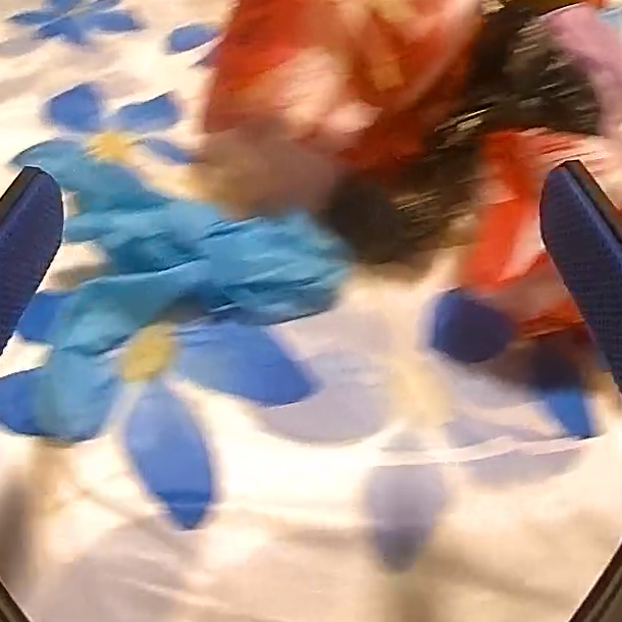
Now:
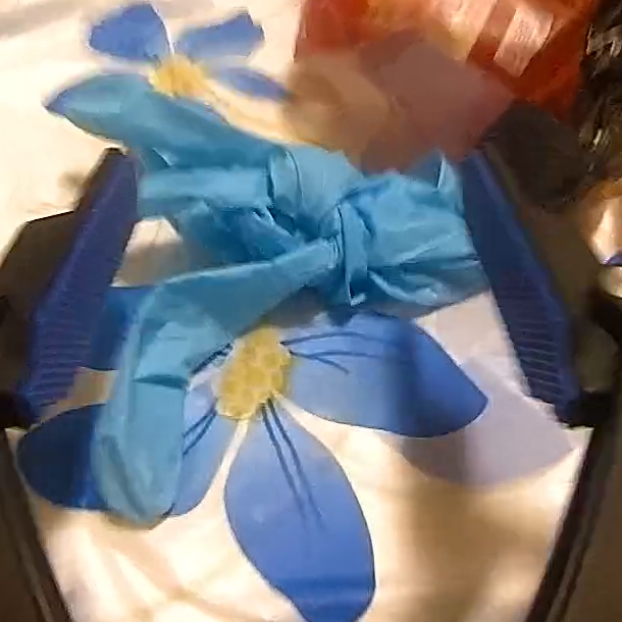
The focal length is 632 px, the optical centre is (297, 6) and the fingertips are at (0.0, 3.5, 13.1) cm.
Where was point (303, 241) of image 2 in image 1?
[182, 262]
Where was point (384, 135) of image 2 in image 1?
[271, 190]
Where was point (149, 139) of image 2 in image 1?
[80, 190]
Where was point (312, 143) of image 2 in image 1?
[209, 195]
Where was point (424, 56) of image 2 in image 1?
[281, 137]
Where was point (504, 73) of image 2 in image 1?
[337, 151]
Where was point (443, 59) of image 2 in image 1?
[289, 139]
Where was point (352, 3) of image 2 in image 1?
[229, 96]
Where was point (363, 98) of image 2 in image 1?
[253, 163]
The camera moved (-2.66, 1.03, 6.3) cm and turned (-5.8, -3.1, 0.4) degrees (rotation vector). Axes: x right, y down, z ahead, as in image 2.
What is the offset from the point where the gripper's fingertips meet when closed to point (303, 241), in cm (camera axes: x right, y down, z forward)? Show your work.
In image 1: (182, 262)
Lens distortion: too large to triangulate
Depth: about 13.3 cm
Right of the camera: about 0.1 cm
Down from the camera: about 5.2 cm
From the fingertips = (right, down, depth) - fingertips = (0.1, 5.2, 13.3) - (0.0, 3.5, 13.1) = (0.1, 1.7, 0.2) cm
Between the fingers? maybe
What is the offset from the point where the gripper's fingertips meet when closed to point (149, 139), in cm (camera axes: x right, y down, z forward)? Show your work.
In image 1: (80, 190)
Lens distortion: too large to triangulate
Depth: about 15.6 cm
Right of the camera: about -3.8 cm
Down from the camera: about 3.4 cm
From the fingertips = (right, down, depth) - fingertips = (-3.8, 3.4, 15.6) - (0.0, 3.5, 13.1) = (-3.8, -0.1, 2.5) cm
Between the fingers? no
